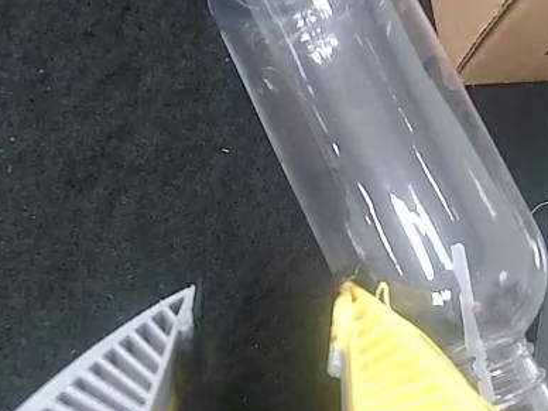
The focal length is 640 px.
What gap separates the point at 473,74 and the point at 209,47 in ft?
0.24

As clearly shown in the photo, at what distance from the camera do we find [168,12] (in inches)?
7.24

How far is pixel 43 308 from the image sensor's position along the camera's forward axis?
15.6 cm

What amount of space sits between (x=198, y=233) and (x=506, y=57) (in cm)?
9.3

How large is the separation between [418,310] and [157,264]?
0.219ft

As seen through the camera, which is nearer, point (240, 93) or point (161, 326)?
point (161, 326)

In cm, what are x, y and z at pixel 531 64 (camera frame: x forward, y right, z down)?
(17.5, 7.0, -3.8)

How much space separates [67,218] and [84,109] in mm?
30

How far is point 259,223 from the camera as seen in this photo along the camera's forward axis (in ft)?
0.55

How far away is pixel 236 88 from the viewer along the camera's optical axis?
0.18 meters

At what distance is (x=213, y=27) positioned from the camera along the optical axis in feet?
0.61

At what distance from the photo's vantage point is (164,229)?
0.542ft

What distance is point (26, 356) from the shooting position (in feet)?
0.50

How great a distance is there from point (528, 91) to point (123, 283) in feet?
0.42

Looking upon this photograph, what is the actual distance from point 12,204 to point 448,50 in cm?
12.3

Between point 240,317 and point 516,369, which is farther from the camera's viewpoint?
point 240,317

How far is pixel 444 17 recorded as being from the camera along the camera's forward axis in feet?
0.59

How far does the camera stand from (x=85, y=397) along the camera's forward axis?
105 millimetres

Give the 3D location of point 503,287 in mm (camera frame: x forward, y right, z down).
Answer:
(129, 46, 16)

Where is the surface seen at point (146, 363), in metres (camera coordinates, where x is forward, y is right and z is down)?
(0.116, -0.023, 0.029)

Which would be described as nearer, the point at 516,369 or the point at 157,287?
the point at 516,369
